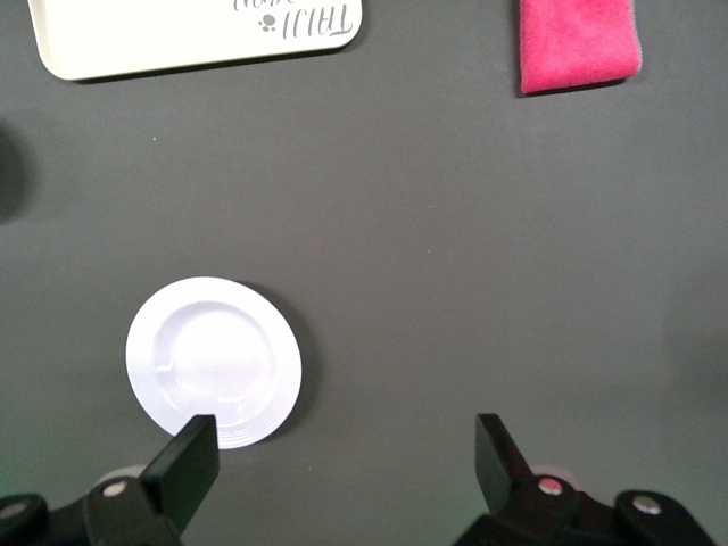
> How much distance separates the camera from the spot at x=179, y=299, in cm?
Looks like 52.4 centimetres.
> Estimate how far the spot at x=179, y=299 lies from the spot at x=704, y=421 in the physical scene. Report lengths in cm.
I get 65.7 centimetres.
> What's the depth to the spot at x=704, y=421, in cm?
It's 53.6 centimetres away.
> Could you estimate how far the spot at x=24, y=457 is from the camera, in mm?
It's about 612 millimetres away.
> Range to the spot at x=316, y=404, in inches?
About 22.3 inches.
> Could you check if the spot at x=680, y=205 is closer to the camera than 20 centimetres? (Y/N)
N
